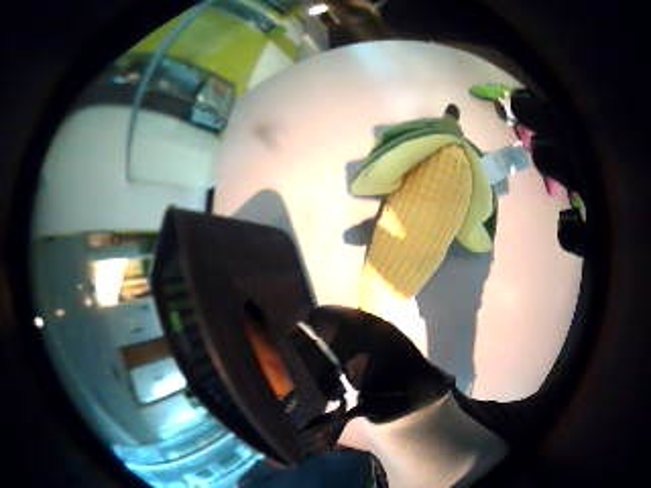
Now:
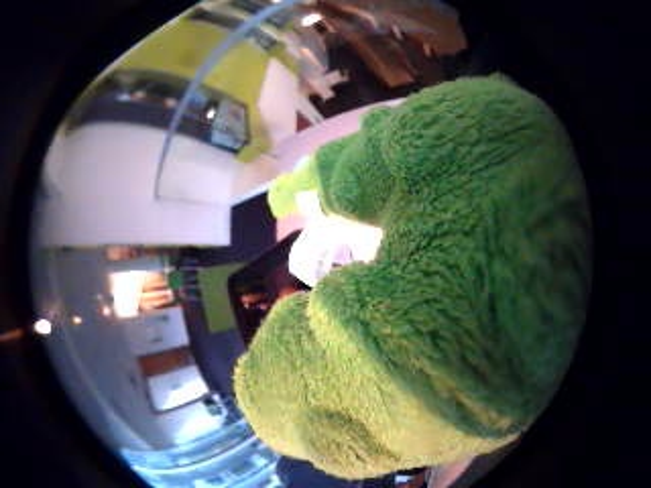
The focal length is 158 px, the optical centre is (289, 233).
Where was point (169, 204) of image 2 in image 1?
[144, 188]
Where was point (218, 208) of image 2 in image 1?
[194, 191]
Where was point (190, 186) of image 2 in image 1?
[165, 167]
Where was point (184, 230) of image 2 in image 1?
[156, 216]
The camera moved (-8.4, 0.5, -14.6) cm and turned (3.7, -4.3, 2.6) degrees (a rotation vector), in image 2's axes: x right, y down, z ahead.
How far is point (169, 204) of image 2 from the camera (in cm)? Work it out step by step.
In image 1: (144, 188)
Lens distortion: too large to triangulate
Depth by eye ≈ 134.7 cm
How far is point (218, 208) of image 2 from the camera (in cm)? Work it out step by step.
In image 1: (194, 191)
Lens distortion: too large to triangulate
Depth by eye ≈ 177.4 cm
